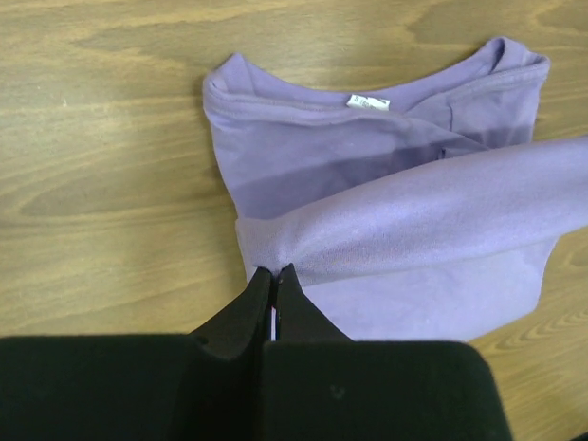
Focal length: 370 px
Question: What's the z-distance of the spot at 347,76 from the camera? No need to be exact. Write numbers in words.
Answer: twenty-three centimetres

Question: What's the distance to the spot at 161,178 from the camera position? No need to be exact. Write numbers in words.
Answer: twenty-one centimetres

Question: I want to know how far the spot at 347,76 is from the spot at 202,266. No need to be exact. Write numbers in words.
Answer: fifteen centimetres

